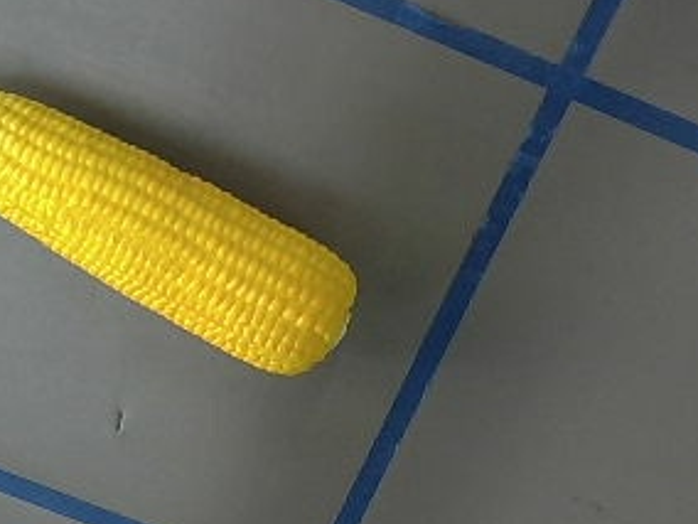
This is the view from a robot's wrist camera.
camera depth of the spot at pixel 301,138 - 42.3 cm
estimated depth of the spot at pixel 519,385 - 45.8 cm
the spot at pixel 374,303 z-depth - 44.5 cm
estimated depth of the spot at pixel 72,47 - 40.9 cm
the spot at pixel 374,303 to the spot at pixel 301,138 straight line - 7.1 cm
